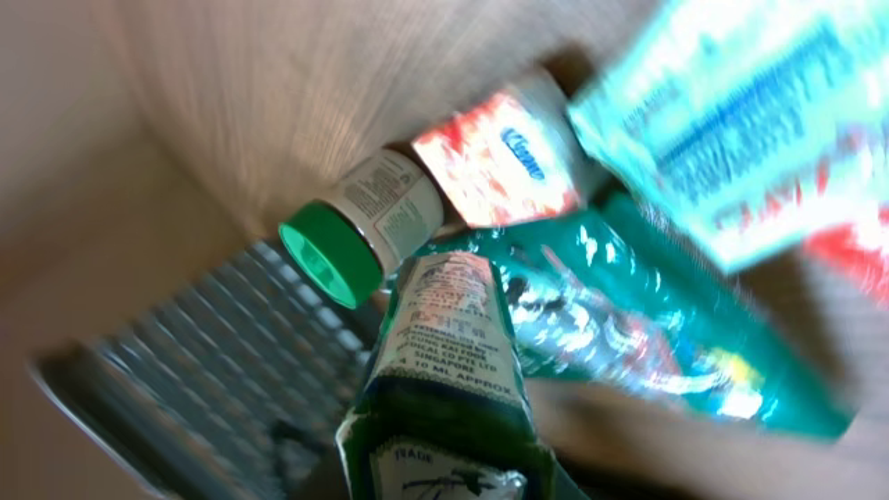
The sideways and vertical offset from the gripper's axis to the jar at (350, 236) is 50 mm left and 26 mm down.
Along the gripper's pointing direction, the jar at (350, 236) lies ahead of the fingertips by 155 mm.
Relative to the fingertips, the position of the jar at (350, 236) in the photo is higher.
